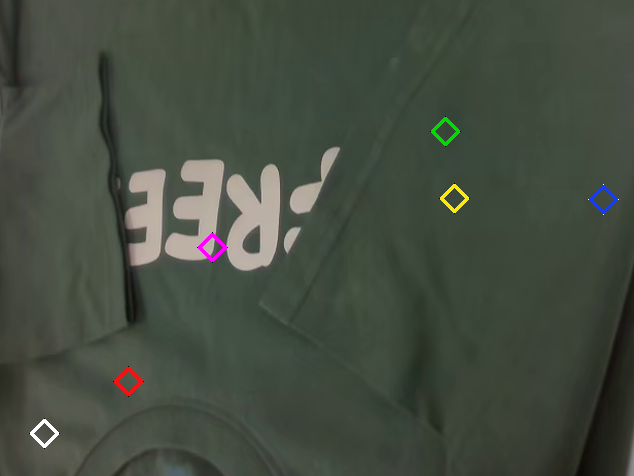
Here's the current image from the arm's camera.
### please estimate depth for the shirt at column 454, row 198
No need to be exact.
240 millimeters

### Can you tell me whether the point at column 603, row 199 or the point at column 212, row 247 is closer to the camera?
the point at column 603, row 199

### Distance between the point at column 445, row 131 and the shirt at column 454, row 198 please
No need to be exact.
28 millimeters

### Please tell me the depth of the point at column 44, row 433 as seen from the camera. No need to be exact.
356 millimeters

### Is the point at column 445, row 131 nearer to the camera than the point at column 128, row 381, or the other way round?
the point at column 445, row 131

